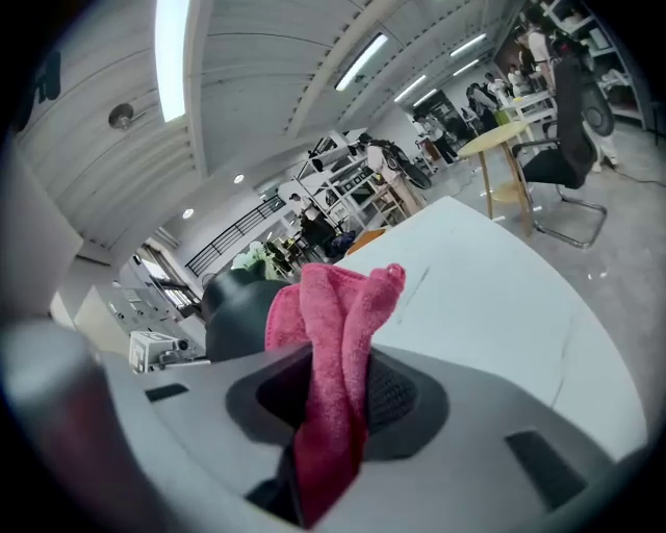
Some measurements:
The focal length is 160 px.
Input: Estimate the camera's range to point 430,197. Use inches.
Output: 104.5 in.
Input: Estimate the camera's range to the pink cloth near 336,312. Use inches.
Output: 3.8 in.
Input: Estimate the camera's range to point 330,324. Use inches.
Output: 3.7 in.
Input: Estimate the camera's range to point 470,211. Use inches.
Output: 11.7 in.
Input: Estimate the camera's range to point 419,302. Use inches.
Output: 9.2 in.
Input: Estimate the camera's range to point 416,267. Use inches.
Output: 12.2 in.
